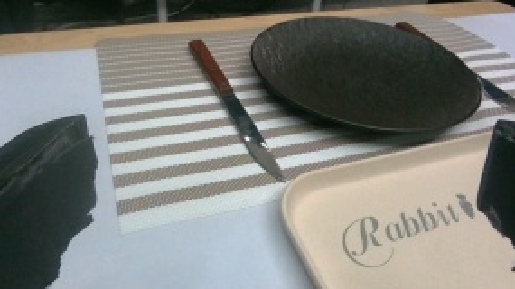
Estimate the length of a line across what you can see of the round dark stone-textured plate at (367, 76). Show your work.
True size ≈ 20.1 cm
Edge pixels: (254, 47), (480, 103)
Apparent size = √((480 - 254)² + (103 - 47)²) = 233 px
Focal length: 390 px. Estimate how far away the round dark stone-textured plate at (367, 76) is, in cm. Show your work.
Depth = focal length · true size / apparent size = 390 · 20.1 / 233 = 33.6 cm
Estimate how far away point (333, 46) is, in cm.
41.2
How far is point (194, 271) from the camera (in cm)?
20.6
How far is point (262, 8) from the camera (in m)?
2.21
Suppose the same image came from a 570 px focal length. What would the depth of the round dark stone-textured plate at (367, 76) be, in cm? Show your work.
Depth = focal length · true size / apparent size = 570 · 20.1 / 233 = 49.2 cm
